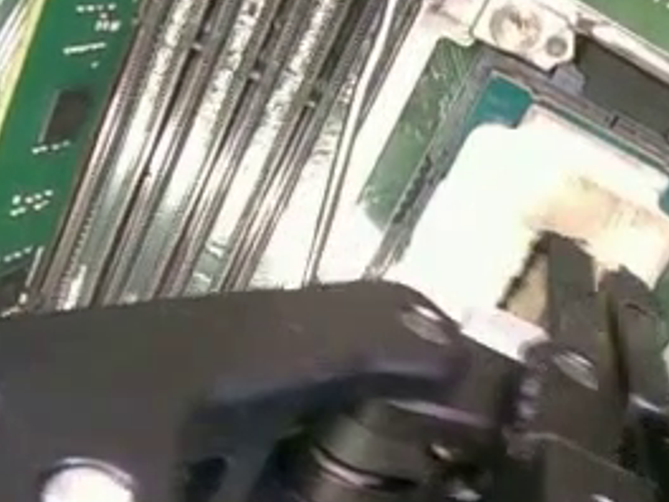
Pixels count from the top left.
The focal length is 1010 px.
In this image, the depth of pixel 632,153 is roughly 0.17 meters.
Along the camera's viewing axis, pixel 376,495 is 0.11 meters out.
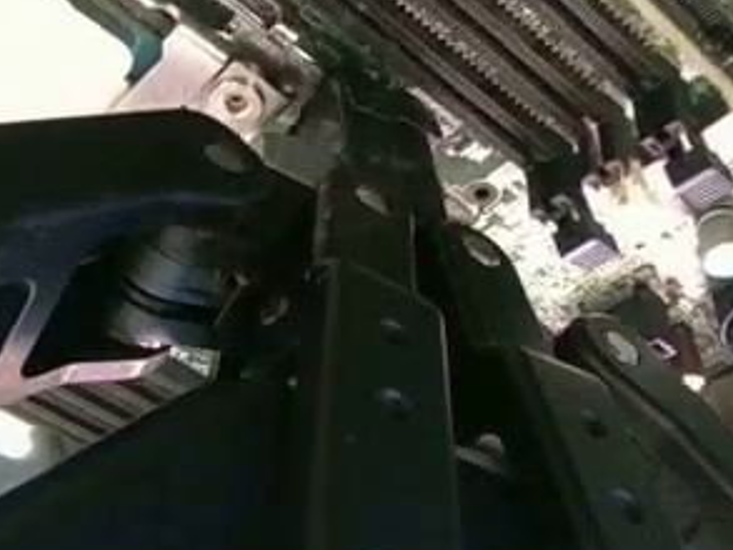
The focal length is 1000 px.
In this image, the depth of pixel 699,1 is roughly 0.14 meters.
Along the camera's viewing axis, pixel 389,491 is 0.07 meters out.
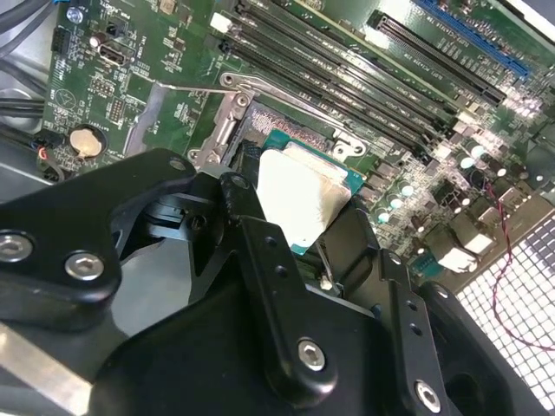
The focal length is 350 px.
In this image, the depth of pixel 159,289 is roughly 0.22 meters.
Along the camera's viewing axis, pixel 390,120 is 0.21 meters out.
